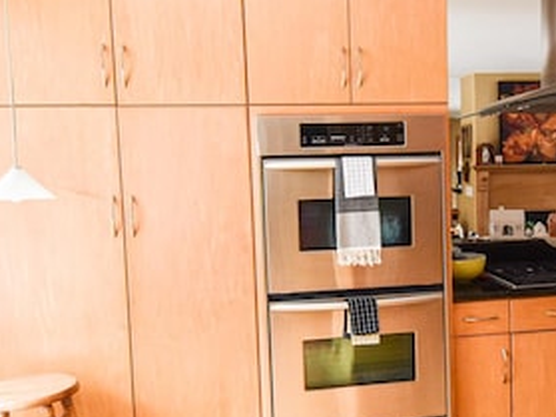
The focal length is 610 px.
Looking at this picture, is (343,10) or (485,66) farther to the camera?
(485,66)

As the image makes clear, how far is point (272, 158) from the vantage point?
237cm

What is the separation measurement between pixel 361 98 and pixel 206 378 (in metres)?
1.24

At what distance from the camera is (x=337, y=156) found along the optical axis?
2363 mm

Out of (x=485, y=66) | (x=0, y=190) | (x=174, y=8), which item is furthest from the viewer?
(x=485, y=66)

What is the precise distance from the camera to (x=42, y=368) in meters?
2.43

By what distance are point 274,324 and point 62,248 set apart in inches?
32.3

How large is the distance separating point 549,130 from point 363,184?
526 cm

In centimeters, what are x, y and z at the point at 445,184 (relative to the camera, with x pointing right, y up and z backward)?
(68, 10, -240)

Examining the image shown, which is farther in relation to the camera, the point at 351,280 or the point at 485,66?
the point at 485,66

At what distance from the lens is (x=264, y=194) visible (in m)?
2.37

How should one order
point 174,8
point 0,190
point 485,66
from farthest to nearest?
point 485,66, point 174,8, point 0,190

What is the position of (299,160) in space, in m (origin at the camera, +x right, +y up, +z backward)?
(0.09, 0.18, -2.36)

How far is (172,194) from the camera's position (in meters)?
2.41

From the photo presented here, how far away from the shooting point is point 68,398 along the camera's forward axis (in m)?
2.23

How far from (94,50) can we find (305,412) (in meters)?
1.57

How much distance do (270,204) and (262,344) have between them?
545 millimetres

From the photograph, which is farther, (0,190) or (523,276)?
(523,276)

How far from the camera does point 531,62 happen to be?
609 centimetres

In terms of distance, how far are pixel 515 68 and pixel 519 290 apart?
15.7 ft

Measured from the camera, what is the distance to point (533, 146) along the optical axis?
22.0 feet

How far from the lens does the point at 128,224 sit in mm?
2412

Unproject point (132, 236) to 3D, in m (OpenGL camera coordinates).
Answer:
(-0.52, -0.11, -2.41)
